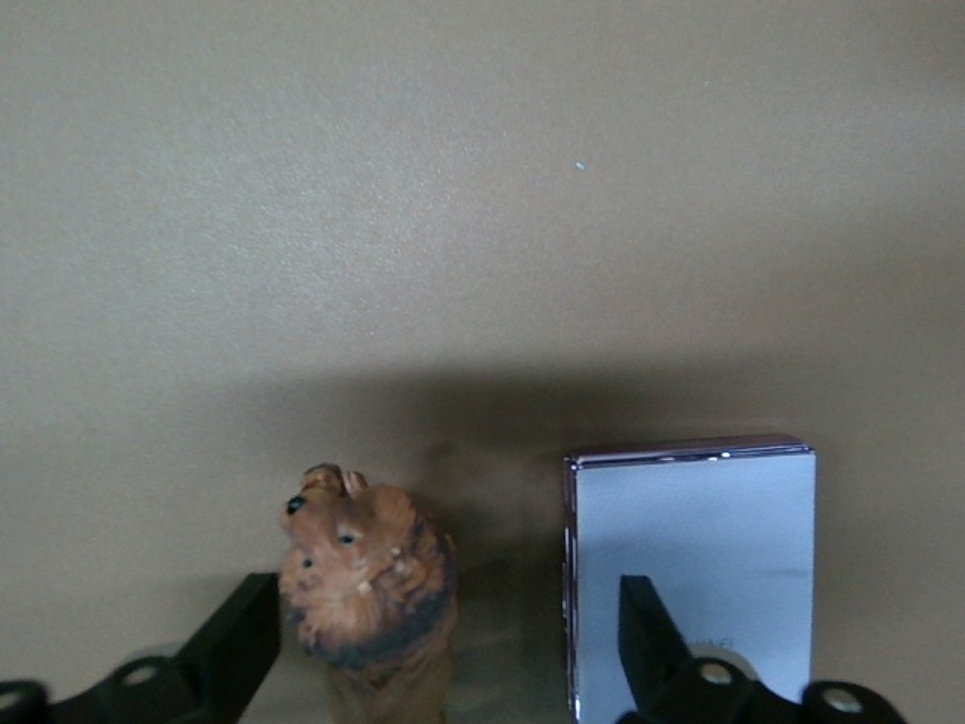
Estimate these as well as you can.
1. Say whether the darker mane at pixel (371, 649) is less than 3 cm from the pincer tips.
No.
